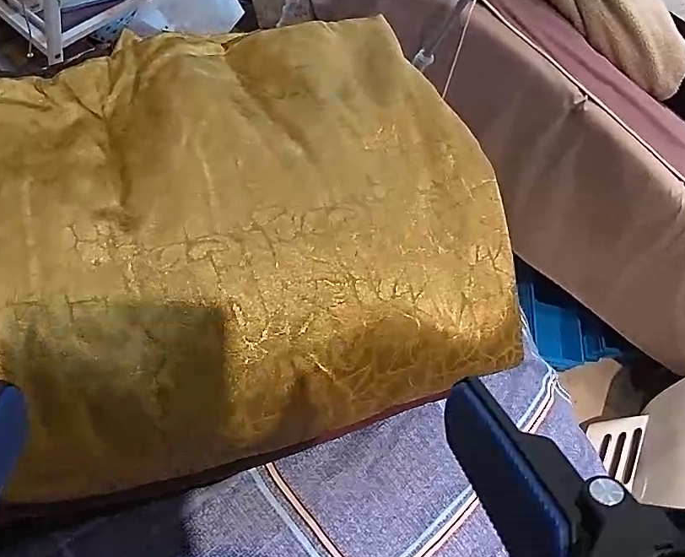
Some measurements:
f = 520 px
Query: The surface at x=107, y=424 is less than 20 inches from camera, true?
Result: Yes
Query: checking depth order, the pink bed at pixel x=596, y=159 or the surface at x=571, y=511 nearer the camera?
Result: The surface at x=571, y=511
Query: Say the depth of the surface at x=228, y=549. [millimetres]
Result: Approx. 347 millimetres
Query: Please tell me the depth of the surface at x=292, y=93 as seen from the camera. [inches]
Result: Approx. 11.4 inches
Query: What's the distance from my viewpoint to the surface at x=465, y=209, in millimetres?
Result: Approx. 298 millimetres
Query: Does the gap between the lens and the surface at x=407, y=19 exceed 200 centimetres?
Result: No
